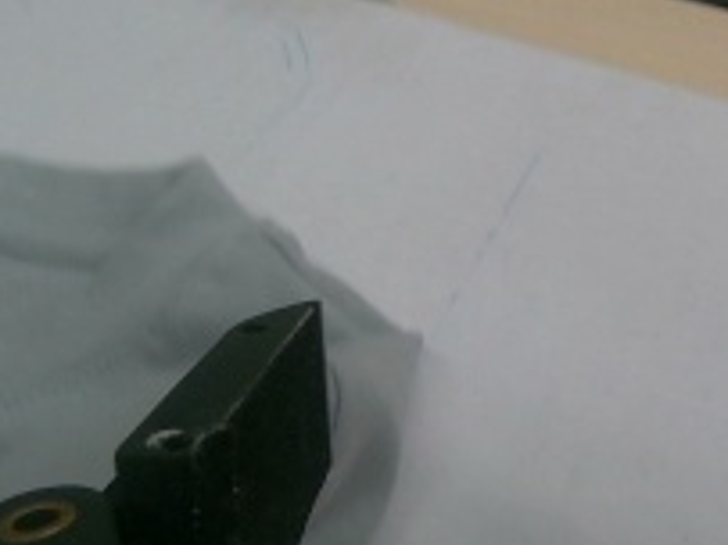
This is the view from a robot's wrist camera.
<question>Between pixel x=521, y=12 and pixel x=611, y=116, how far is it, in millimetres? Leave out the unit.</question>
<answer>90</answer>
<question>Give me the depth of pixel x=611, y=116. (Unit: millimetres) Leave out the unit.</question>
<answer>218</answer>
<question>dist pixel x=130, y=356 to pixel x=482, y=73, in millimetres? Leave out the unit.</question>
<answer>131</answer>
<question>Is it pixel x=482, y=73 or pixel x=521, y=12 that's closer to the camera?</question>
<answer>pixel x=482, y=73</answer>
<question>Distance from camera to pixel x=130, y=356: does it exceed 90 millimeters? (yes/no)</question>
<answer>yes</answer>
